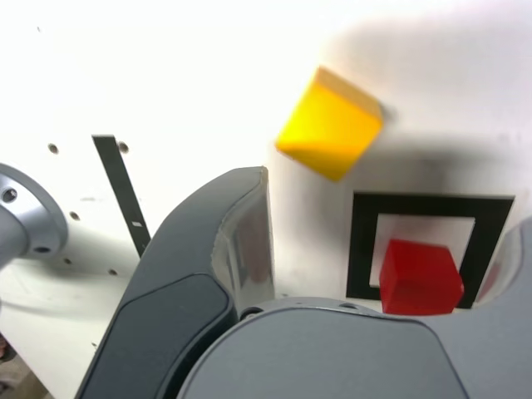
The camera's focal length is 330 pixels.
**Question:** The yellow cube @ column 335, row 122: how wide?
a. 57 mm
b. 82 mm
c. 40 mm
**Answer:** c

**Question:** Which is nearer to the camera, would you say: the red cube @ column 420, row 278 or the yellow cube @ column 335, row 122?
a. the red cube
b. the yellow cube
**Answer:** b

